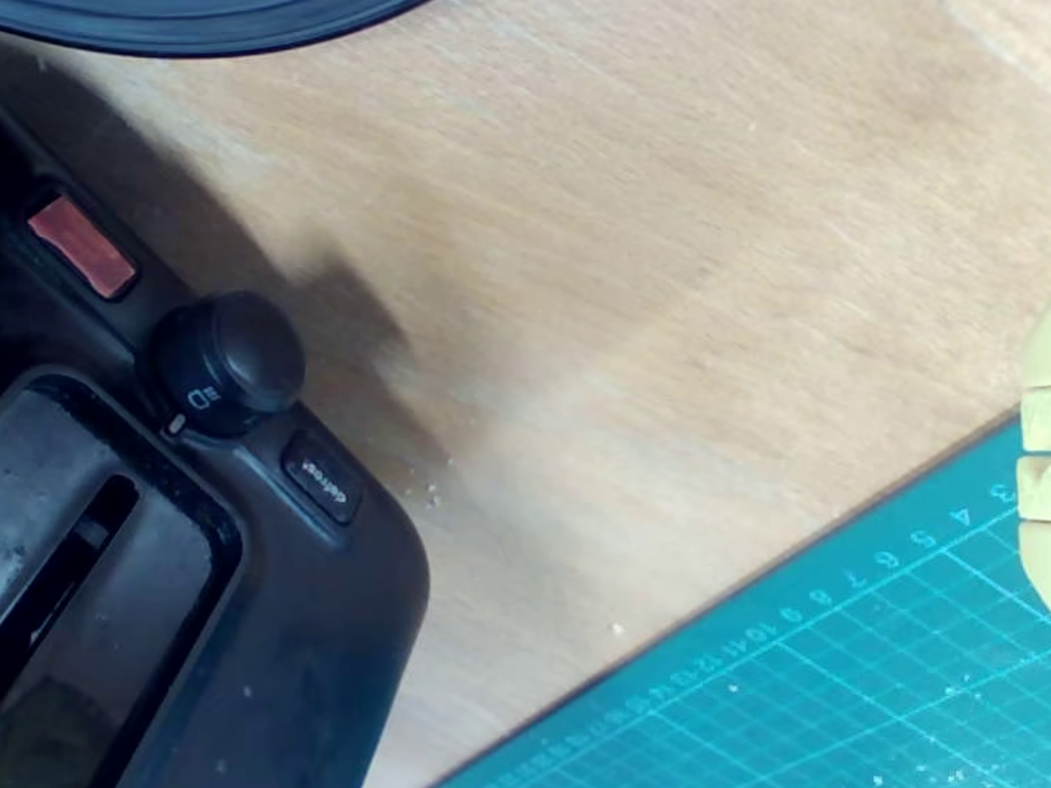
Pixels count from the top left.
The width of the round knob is 3.9 centimeters.
